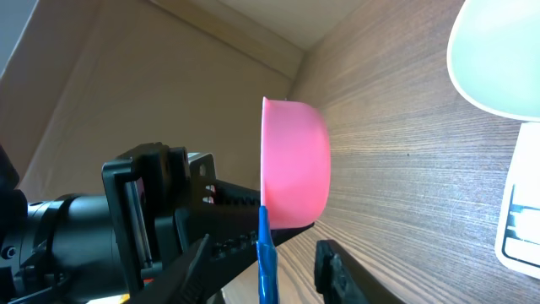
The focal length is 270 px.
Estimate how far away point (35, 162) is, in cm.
70.4
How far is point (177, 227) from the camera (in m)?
0.13
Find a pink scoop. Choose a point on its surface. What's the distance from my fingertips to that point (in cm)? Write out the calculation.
Where the fingertips would meet: at (266, 252), depth ≈ 9.5 cm
Pink scoop: at (295, 143), depth ≈ 12.5 cm
Forward = object depth - fingertip depth = 12.5 - 9.5 = 3.0 cm
Right of the fingertips ≈ 1.3 cm
Down from the fingertips ≈ -3.9 cm
Straight-line distance = sqrt(forward^2 + right^2 + down^2) = sqrt(3.0^2 + 1.3^2 + (-3.9)^2) = 5.1 cm
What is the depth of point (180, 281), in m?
0.07
